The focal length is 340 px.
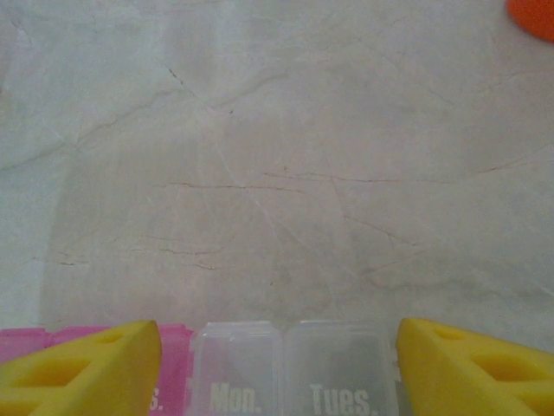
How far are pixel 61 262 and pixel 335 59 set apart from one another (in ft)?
0.53

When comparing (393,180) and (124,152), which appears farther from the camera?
(124,152)

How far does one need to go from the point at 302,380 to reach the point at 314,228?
0.178ft

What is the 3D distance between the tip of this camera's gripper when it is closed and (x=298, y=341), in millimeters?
12

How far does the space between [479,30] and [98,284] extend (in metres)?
0.20

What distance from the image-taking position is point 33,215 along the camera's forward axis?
17.8 centimetres

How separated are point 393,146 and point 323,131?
3.0cm

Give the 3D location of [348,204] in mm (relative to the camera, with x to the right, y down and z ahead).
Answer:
(29, -2, 131)

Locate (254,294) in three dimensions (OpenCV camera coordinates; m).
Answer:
(-0.007, 0.032, 0.127)

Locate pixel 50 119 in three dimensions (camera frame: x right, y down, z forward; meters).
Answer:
(-0.137, -0.056, 0.208)

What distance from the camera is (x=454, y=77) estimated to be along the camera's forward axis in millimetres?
140

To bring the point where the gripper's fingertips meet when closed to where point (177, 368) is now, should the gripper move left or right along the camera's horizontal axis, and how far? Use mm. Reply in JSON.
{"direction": "left", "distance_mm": 32}

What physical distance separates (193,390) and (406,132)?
0.12m

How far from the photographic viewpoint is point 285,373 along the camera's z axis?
97 mm

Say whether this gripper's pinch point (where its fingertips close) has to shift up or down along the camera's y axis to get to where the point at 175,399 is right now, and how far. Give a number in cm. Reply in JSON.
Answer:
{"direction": "down", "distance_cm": 2.4}

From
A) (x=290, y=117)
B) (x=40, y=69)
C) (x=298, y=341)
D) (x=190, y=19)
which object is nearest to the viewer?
(x=298, y=341)

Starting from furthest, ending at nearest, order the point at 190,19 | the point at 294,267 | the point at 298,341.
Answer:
1. the point at 190,19
2. the point at 294,267
3. the point at 298,341

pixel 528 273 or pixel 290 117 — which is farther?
pixel 290 117

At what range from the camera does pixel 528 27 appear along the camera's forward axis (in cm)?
13.7

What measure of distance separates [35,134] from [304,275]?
0.626ft

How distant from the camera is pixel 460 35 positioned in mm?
148

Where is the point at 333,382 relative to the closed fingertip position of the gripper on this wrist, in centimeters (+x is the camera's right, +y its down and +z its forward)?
(1.6, 1.4, 0.2)

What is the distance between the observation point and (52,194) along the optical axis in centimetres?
18.0

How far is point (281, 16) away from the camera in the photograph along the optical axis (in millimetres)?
186

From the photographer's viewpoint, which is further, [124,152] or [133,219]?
[124,152]

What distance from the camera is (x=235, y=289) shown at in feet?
0.42

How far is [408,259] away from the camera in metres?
0.12
